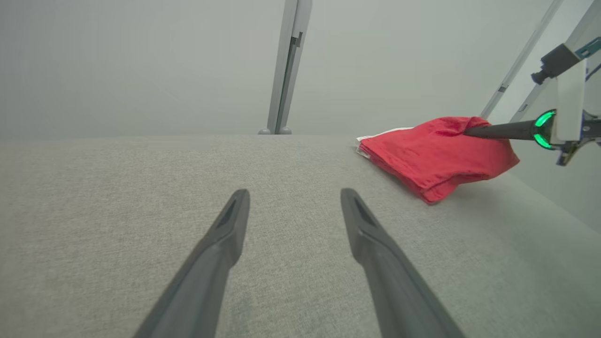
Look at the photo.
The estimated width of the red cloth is 16.0 centimeters.
